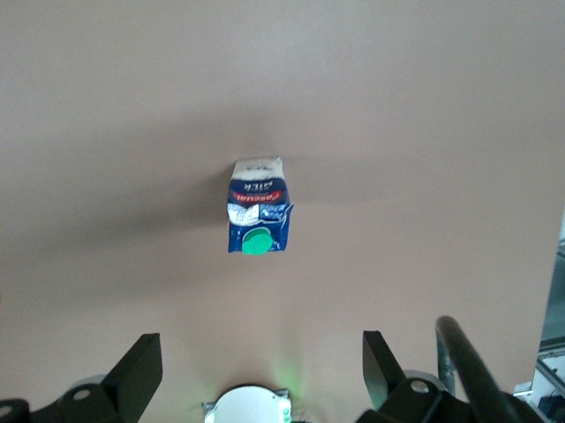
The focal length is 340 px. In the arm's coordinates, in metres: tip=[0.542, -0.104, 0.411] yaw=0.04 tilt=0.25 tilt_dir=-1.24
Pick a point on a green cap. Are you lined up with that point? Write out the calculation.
Green cap: at (258, 241)
Spot straight below the gripper: (256, 177)
Offset right in the image ≈ 0.000 m
Offset up in the image ≈ -0.048 m
Image right, in the arm's axes = (cos(yaw), sin(yaw)) = (cos(0.04), sin(0.04)) = (0.999, 0.040)
Image up, in the arm's axes = (-sin(yaw), cos(yaw)) = (-0.040, 0.999)
Move = offset right × image right + offset up × image up = 0.000 × (0.999, 0.040) + (-0.048) × (-0.040, 0.999) = (0.002, -0.048) m
New position = tip + move = (0.542, -0.104) + (0.002, -0.048) = (0.544, -0.152) m
Length of the move = √(0.002² + (-0.048)²) = 0.048 m
Lined up (within 0.02 m)? 0.048 ≥ 0.02, so no
